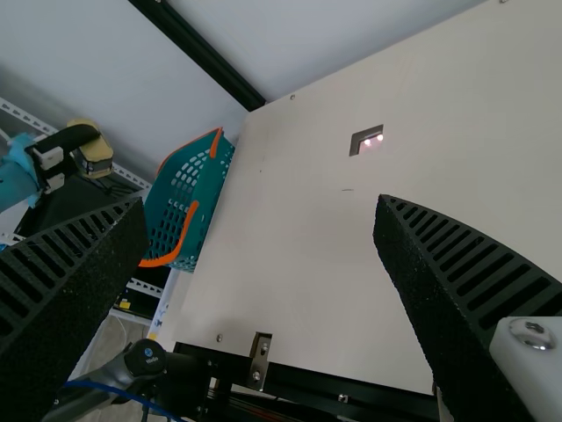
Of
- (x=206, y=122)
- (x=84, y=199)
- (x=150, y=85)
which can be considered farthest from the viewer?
(x=84, y=199)

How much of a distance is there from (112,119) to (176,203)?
17.84 inches

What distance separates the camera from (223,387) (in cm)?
56.6

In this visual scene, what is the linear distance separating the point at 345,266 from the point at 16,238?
1.105 metres

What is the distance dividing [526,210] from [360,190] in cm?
23.0

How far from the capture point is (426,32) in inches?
24.58

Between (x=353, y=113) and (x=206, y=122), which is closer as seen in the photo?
(x=353, y=113)

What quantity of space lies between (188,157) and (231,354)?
645mm

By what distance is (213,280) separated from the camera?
702 millimetres

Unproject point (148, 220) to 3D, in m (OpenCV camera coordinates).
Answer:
(-0.369, 0.026, 0.954)

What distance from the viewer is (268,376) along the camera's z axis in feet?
1.678

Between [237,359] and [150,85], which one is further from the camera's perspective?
[150,85]

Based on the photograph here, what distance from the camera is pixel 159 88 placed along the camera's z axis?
100.4 centimetres

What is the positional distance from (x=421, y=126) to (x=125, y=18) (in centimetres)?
73.2

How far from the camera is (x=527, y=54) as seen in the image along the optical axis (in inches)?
18.41

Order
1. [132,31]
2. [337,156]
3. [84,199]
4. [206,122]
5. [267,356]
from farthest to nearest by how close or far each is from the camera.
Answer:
[84,199] → [206,122] → [132,31] → [337,156] → [267,356]

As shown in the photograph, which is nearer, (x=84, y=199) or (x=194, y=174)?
(x=194, y=174)

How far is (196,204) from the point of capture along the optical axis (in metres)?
0.779

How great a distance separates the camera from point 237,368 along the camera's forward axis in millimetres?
558

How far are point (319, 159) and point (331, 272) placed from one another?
23.6 centimetres

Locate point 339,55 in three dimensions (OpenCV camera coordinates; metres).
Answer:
(0.130, -0.349, 0.773)

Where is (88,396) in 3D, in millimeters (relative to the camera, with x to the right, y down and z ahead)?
(-253, 242, 445)

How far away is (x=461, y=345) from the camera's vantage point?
7.3cm
